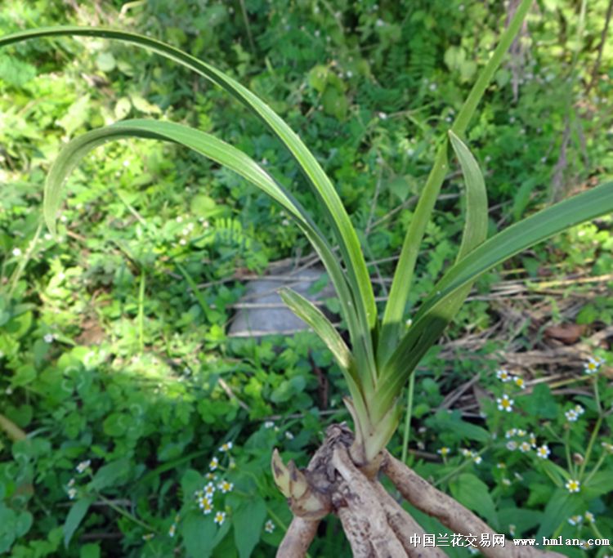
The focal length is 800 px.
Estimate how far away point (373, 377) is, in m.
0.402
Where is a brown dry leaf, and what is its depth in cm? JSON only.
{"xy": [566, 332], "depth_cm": 64.2}
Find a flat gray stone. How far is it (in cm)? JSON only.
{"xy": [271, 305], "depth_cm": 68.5}
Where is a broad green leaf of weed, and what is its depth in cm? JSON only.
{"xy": [474, 496], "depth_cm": 48.3}
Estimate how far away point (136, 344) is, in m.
0.650
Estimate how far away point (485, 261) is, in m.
0.366
